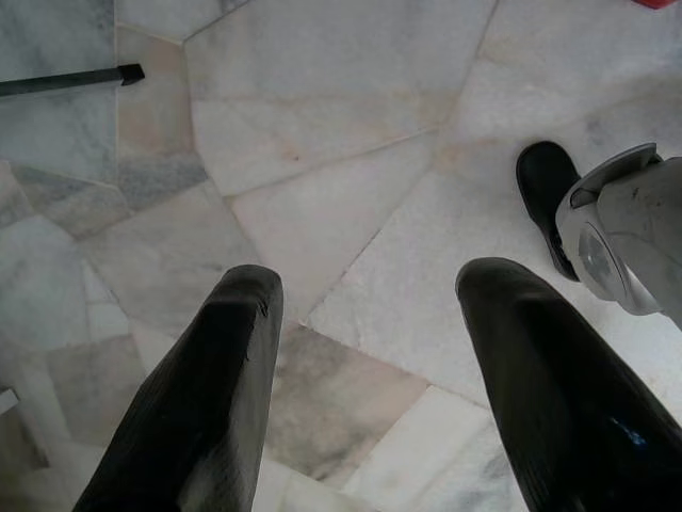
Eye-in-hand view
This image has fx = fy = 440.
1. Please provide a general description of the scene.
The view looks down past two gripper fingers at a floor of irregular stone pieces. A dark, shoe-like object is partly covered by a light grey mechanical part on the right, and a thin, dark bar enters from the upper left. A small portion of a red object is visible at the upper right corner.
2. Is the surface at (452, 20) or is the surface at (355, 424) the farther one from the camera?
surface at (355, 424)
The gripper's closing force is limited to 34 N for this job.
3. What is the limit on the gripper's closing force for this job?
The gripper's closing force is limited to 34 N.
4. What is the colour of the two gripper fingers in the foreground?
Black.
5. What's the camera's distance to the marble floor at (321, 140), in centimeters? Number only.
63.8
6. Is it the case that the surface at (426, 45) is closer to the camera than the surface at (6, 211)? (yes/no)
yes
